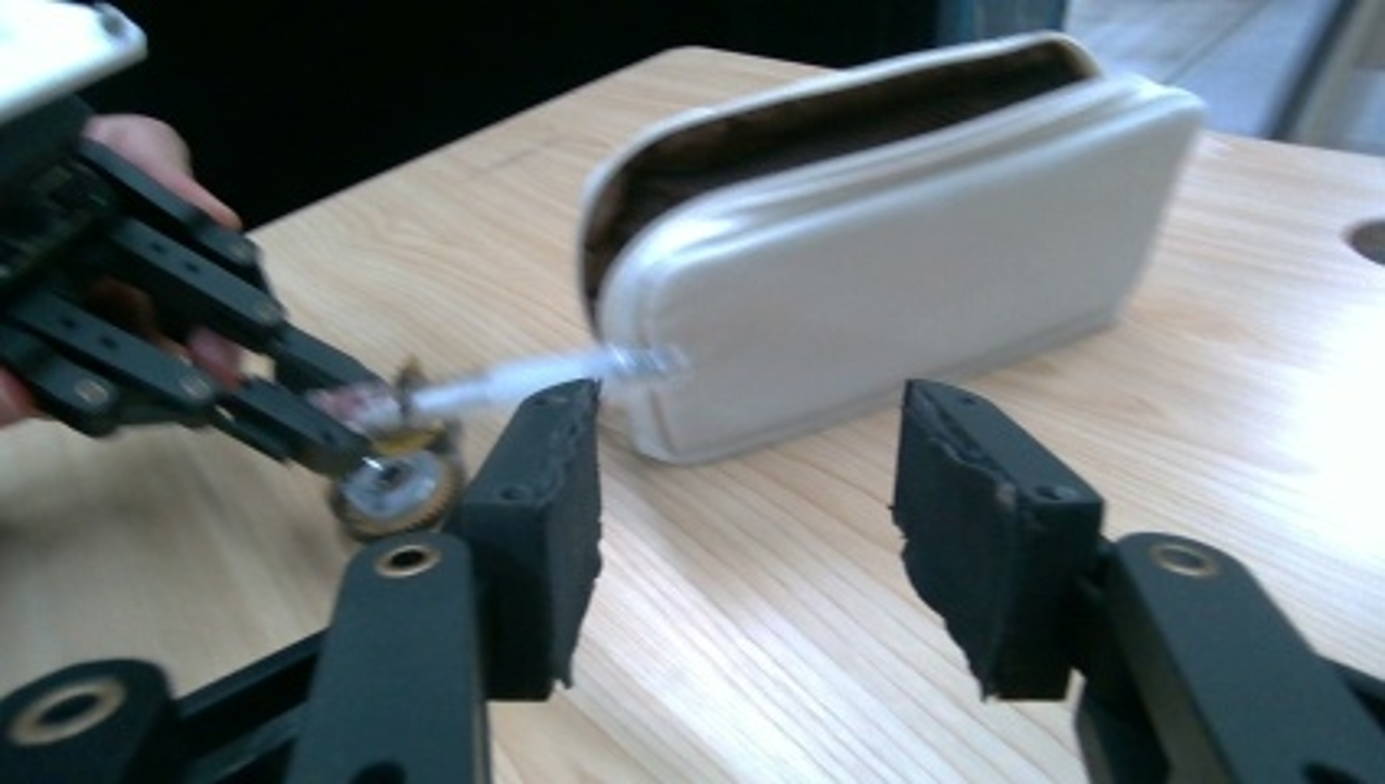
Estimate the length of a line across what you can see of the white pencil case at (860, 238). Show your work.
Physical span: about 19.6 cm
Endpoints: (591, 319), (1191, 139)
Apparent span = sqrt((1191 - 591)^2 + (319 - 139)^2) = 626 px
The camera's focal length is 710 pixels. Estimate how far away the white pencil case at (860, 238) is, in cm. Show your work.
Distance = focal length * physical span / apparent span = 710 * 19.6 / 626 = 22.2 cm
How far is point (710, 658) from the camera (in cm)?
20.9
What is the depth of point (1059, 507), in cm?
6.9
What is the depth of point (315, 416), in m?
0.205
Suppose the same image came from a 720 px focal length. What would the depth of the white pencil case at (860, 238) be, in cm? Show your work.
Distance = focal length * physical span / apparent span = 720 * 19.6 / 626 = 22.5 cm
